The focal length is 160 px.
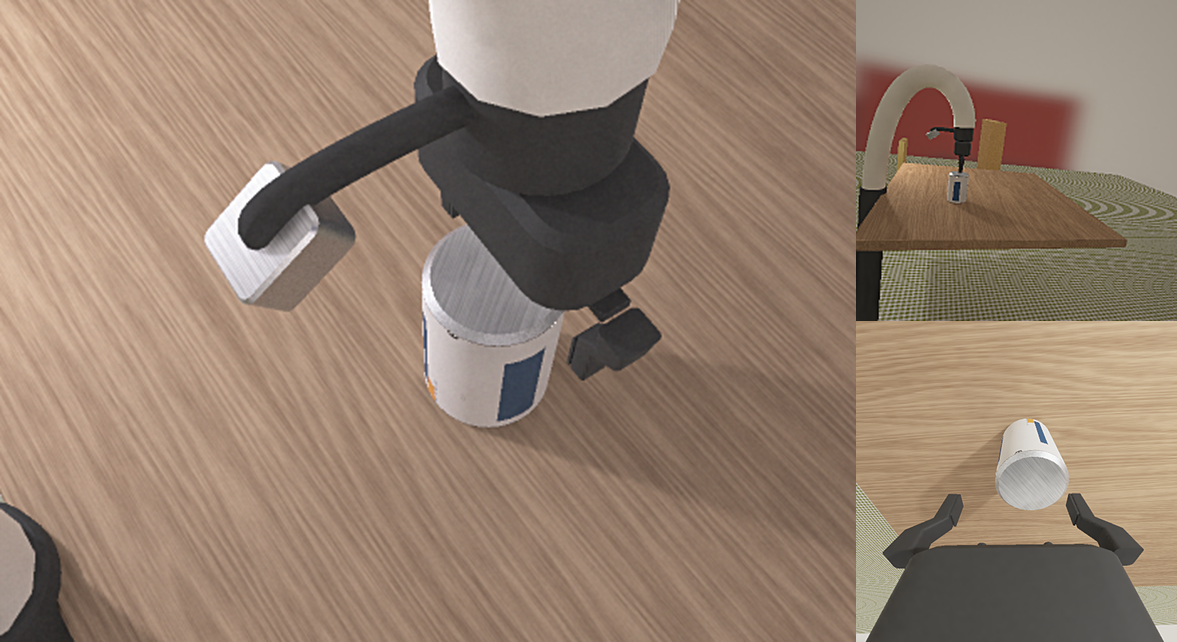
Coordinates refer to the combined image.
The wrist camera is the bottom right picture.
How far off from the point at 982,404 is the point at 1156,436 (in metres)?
0.26

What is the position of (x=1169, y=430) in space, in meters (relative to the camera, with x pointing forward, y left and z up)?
(0.238, -0.228, 0.076)

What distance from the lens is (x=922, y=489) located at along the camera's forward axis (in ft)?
0.99

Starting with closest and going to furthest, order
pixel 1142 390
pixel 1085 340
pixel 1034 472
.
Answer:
pixel 1034 472 → pixel 1085 340 → pixel 1142 390

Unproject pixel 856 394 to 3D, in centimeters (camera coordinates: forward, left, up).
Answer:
(21.0, 20.5, 11.2)

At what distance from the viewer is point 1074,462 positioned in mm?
269

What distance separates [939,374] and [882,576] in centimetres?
272.0

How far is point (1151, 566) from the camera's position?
0.48m

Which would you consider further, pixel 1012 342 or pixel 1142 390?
pixel 1142 390

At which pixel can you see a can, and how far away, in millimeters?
(1030, 467), 146 millimeters

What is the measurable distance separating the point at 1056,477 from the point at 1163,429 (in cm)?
21.1

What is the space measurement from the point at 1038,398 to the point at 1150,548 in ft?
1.57

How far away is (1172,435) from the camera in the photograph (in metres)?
0.24

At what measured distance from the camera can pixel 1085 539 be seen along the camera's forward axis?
0.40m

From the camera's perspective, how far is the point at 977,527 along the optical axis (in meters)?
0.37

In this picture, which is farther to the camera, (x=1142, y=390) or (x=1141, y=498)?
(x=1141, y=498)

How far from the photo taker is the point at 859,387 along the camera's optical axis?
206 millimetres

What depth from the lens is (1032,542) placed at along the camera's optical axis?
40.1 cm
